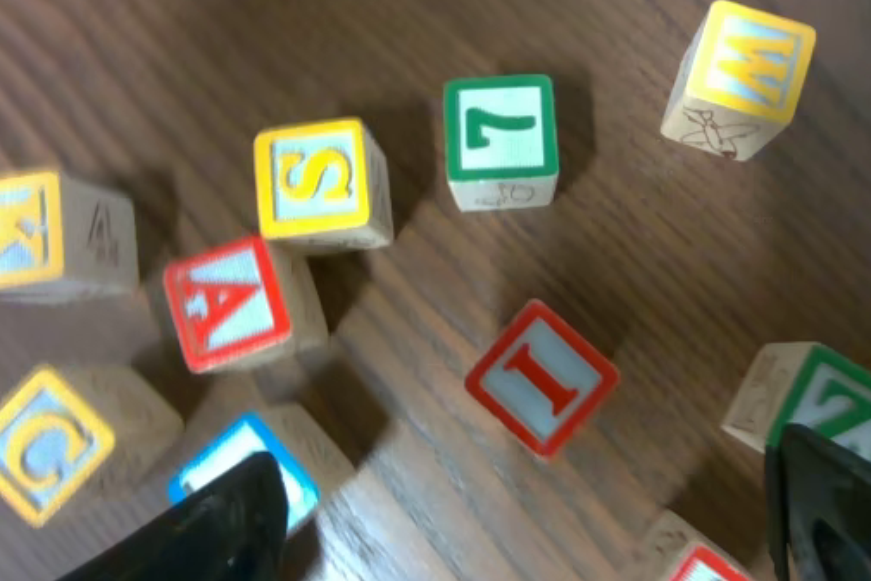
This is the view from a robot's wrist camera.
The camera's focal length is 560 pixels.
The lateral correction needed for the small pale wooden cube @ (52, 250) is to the left.
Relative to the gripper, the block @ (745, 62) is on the right.
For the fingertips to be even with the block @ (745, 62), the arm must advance 0.093 meters.
